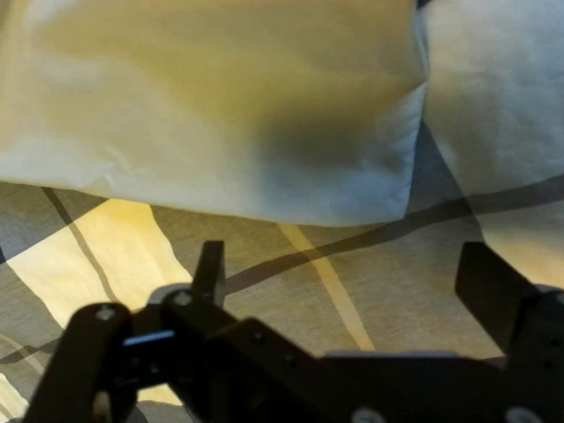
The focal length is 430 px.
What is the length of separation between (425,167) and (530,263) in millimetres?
57

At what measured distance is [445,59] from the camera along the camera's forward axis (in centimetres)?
15.9

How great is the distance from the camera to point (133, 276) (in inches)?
11.10

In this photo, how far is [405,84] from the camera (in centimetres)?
16.3

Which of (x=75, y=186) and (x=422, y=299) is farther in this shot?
(x=75, y=186)

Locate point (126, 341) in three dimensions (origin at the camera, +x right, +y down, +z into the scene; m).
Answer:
(-0.038, 0.032, 0.104)

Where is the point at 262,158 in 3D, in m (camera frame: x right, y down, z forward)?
(-0.009, -0.025, 0.200)

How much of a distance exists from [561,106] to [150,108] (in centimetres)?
17.4

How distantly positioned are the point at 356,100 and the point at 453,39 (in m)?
0.039

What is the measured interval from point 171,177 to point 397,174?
0.375ft

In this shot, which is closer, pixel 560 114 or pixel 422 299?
pixel 560 114

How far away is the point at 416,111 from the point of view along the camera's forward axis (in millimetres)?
167

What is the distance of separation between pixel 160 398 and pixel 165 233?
0.162 meters

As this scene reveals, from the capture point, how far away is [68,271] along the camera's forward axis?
310 millimetres

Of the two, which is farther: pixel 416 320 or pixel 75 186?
pixel 75 186

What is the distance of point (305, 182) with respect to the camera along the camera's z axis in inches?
7.63

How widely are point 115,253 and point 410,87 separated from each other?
0.211m

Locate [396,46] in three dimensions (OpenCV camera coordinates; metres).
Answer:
(0.040, -0.059, 0.157)

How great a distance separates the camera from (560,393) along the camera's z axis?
77 mm

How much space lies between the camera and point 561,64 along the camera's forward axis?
147 millimetres

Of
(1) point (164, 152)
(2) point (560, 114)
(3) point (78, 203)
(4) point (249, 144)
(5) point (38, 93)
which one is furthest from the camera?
(3) point (78, 203)

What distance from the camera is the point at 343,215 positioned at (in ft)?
0.633

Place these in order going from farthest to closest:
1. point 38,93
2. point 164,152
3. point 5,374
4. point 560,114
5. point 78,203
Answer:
1. point 5,374
2. point 78,203
3. point 38,93
4. point 164,152
5. point 560,114
